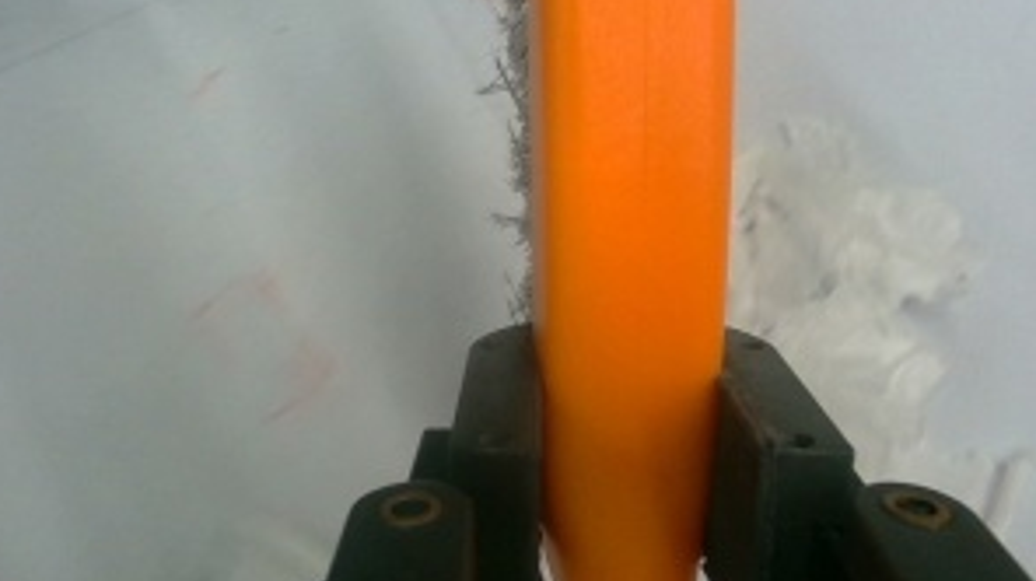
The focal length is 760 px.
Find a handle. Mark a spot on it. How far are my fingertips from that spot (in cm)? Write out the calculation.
Where the fingertips would meet: at (608, 390), depth ~ 11.2 cm
Handle: at (631, 278), depth ~ 8.7 cm
Ahead = object depth - fingertip depth = 8.7 - 11.2 = -2.5 cm
Right of the fingertips ~ 0.1 cm
Down from the fingertips ~ -1.4 cm
Distance = sqrt(ahead**2 + right**2 + down**2) = sqrt((-2.5)**2 + 0.1**2 + (-1.4)**2) = 2.9 cm
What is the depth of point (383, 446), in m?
0.224
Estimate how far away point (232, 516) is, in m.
0.220
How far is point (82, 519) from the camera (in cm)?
22.1
